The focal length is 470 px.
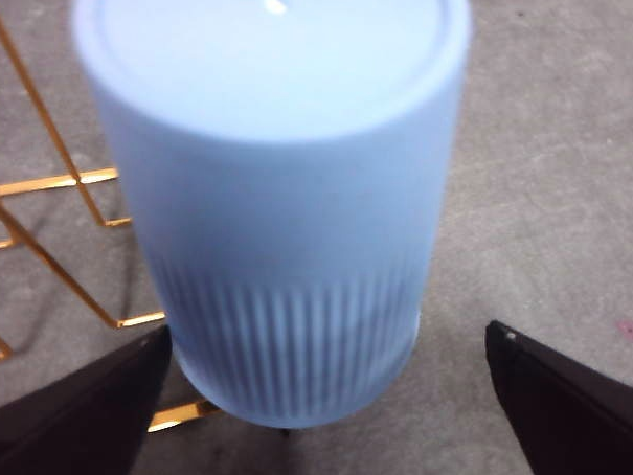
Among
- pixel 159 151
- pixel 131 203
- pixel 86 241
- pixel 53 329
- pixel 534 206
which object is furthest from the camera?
pixel 534 206

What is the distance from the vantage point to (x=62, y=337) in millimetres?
200

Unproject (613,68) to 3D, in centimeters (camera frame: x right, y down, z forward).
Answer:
(20.5, -11.6, 32.4)

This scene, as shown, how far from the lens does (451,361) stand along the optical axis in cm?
20.1

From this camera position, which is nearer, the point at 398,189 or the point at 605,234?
the point at 398,189

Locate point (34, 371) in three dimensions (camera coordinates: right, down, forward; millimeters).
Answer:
(-111, 53, 191)

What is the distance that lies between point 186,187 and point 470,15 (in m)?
0.344

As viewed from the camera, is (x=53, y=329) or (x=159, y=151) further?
(x=53, y=329)

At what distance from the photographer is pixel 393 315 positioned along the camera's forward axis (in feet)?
0.372

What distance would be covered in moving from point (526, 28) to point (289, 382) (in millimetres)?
337

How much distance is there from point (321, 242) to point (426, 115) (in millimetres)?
29

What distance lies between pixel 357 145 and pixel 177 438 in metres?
0.148

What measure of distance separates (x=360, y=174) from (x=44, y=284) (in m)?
0.190

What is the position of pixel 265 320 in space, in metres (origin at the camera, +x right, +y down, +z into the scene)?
(-0.010, 0.017, 0.096)

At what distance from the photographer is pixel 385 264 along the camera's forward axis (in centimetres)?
9.5

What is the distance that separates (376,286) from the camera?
0.097m

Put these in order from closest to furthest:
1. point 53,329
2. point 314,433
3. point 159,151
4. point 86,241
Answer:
1. point 159,151
2. point 314,433
3. point 53,329
4. point 86,241

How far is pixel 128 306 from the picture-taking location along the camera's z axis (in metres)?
0.208

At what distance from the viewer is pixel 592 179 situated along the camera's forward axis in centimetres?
26.5

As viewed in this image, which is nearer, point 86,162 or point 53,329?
point 53,329

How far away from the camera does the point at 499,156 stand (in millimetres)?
270

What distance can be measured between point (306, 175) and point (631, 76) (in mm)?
346

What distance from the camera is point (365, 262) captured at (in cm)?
8.9
